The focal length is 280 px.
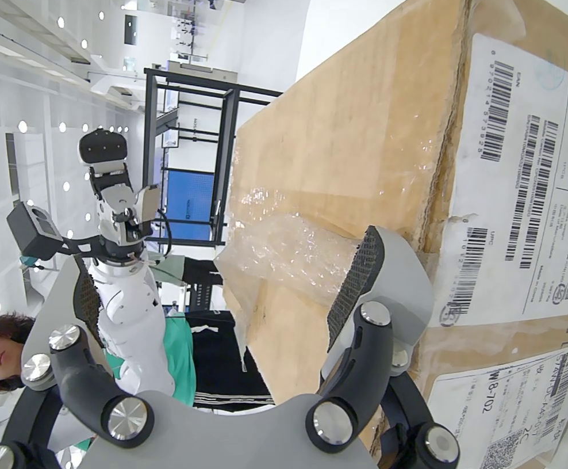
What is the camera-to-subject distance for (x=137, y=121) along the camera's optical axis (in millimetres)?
5714

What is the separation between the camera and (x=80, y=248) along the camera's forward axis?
336 millimetres

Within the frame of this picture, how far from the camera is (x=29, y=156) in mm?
4237

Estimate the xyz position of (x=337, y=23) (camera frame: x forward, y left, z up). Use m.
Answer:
(0.450, -0.087, 0.347)

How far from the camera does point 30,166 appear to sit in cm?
428.2

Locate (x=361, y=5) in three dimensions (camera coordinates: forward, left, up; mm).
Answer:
(389, -112, 326)

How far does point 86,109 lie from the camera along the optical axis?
17.491ft

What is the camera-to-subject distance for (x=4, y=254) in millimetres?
3961

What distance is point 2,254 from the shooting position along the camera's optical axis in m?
3.898

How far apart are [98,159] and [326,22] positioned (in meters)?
0.449

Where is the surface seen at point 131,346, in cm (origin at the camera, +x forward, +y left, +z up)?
(42.7, 25.3, -18.4)

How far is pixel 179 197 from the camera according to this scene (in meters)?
3.021

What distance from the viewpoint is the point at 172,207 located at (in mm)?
3001
